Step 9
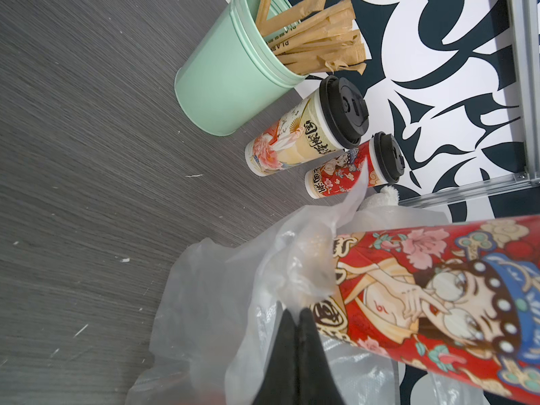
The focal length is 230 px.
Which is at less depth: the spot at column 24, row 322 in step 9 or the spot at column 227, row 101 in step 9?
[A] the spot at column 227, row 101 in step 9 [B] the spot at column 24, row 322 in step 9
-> [B]
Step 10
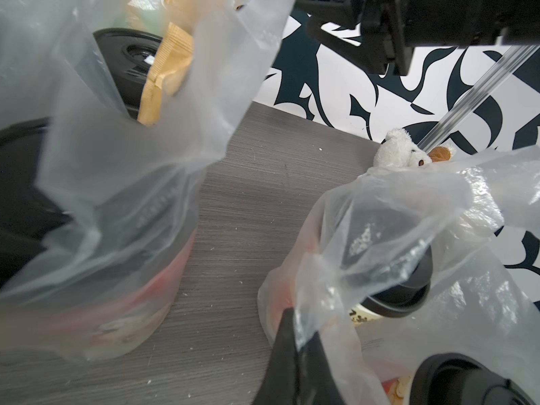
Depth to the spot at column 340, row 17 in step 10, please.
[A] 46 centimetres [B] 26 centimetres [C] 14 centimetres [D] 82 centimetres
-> [C]
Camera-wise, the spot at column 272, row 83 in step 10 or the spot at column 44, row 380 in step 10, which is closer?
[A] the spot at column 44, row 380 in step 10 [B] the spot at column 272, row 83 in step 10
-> [A]
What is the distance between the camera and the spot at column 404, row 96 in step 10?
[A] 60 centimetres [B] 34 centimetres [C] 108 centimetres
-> [A]
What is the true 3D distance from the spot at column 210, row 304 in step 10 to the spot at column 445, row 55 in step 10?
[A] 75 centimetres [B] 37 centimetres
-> [A]
